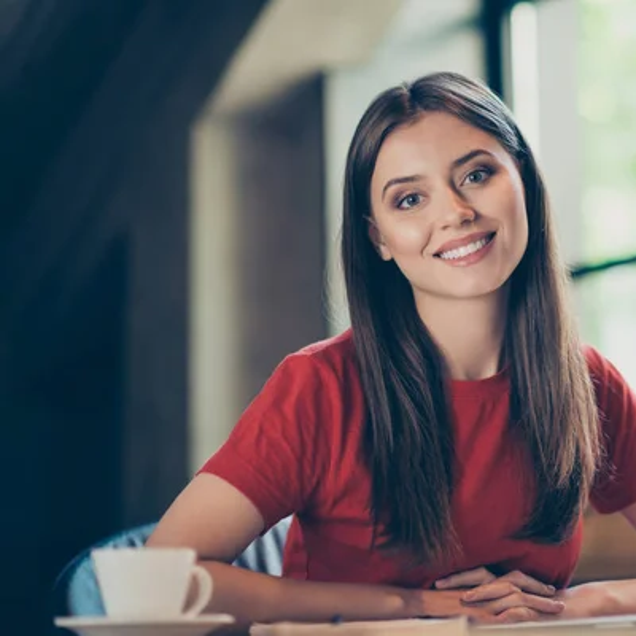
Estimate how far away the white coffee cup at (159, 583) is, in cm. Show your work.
Edges: (98, 584), (212, 582)
Real span ≈ 8.6 cm
Span in pixels = √((212 − 98)² + (584 − 582)²) = 114 px
Focal length ≈ 2100 px
Distance = focal length × real span ÷ span in pixels = 2100 × 8.6 ÷ 114 = 158.4 cm
